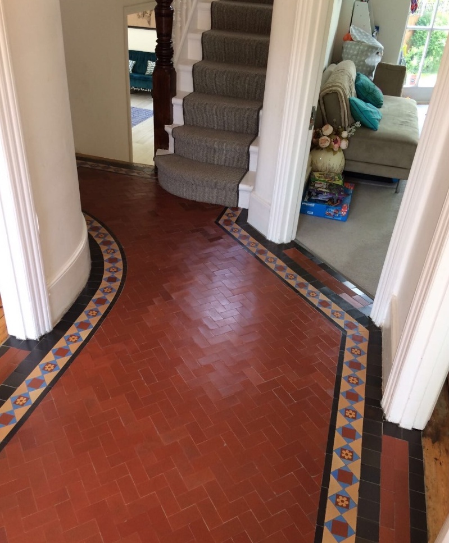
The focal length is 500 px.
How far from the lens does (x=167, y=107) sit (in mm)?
5027

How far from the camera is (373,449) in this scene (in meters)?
2.50

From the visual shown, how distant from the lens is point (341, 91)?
5.09 metres

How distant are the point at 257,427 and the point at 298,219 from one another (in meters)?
2.42

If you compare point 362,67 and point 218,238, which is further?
point 362,67

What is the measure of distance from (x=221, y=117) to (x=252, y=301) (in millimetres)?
2228

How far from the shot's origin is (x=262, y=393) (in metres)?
2.76

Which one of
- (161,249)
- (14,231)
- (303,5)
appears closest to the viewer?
(14,231)

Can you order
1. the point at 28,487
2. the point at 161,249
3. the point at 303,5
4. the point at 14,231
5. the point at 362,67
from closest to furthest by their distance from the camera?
the point at 28,487 → the point at 14,231 → the point at 303,5 → the point at 161,249 → the point at 362,67

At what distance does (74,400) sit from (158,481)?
664 millimetres

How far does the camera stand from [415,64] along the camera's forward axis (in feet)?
31.0

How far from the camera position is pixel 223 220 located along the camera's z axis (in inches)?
174

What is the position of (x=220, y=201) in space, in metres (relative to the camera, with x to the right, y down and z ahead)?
(-0.04, -0.64, 4.63)

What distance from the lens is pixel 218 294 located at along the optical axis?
3.51 meters

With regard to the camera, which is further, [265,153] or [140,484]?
[265,153]

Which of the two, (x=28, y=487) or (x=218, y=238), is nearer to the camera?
(x=28, y=487)

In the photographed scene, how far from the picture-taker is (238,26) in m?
5.30

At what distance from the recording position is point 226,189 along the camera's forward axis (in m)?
4.54

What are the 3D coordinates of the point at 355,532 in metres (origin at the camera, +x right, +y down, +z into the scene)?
(0.56, 1.11, 2.14)

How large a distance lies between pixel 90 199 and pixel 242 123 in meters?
1.61

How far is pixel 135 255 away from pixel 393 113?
392cm

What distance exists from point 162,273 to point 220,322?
26.7 inches

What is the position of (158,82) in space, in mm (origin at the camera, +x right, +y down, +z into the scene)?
(-643, -1846, 4918)
